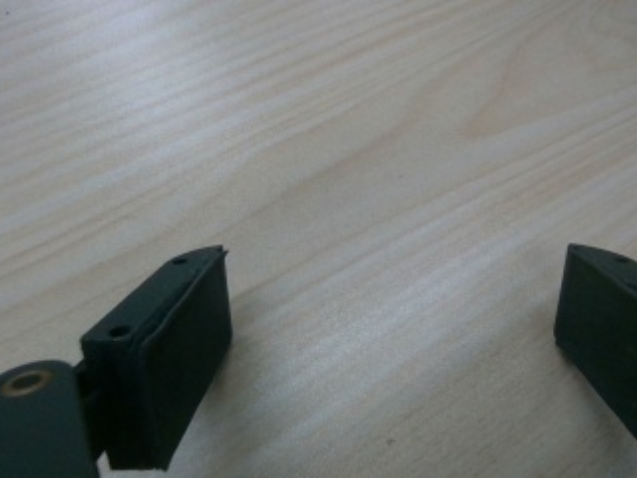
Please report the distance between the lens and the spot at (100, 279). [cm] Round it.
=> About 12 cm
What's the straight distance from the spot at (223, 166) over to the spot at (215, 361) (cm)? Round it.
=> About 6 cm
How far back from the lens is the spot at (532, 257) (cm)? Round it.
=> About 11 cm
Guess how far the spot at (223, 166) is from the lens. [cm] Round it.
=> About 13 cm
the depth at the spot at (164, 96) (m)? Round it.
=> About 0.15 m
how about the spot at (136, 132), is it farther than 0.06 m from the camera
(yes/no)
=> Yes
